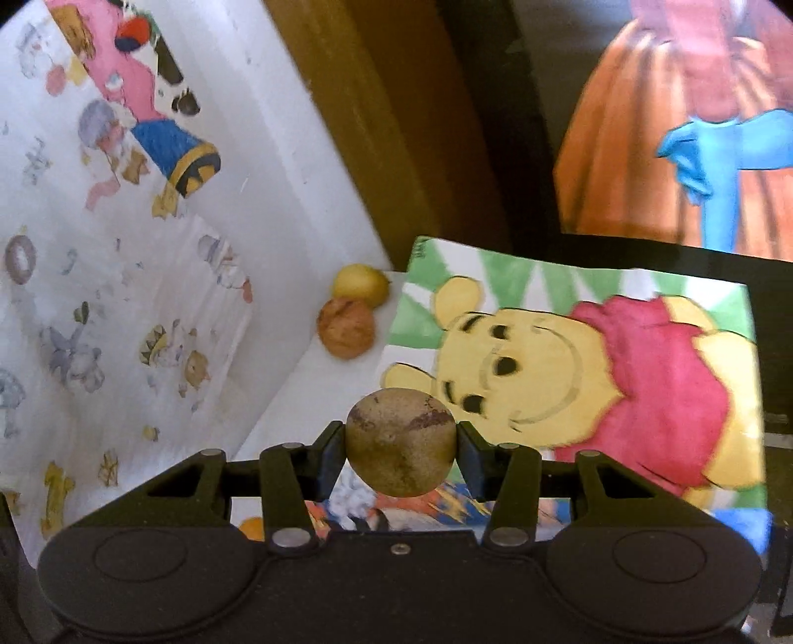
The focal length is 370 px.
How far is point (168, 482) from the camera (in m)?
0.07
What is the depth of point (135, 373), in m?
0.25
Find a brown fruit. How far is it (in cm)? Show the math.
Pixel: (400, 434)
Opposite edges: (400, 388), (400, 497)
Span in pixels = 497 − 388 = 109 px
Physical span ≈ 4.0 cm
Depth = focal length × physical span ÷ span in pixels = 370 × 4.0 ÷ 109 = 13.6 cm
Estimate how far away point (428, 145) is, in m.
0.36
